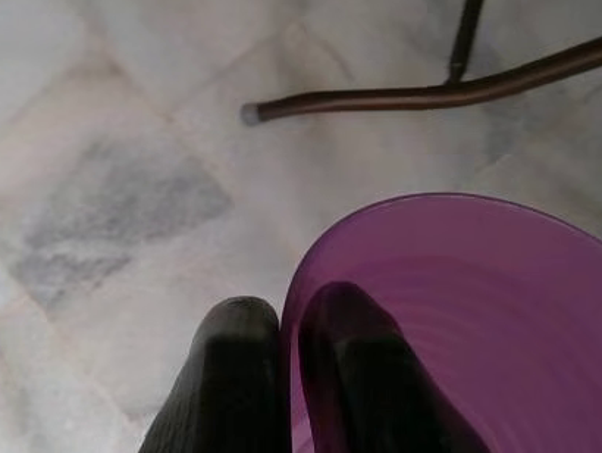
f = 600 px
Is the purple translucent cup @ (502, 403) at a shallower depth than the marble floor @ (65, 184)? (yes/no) Yes
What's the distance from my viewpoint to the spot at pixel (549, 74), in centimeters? 53.0 cm
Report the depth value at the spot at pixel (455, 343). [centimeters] 13.8 cm
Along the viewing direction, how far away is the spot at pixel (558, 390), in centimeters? 13.9 cm
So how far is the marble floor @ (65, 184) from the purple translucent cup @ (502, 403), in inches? 24.6 in
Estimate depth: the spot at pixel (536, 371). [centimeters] 14.1 cm
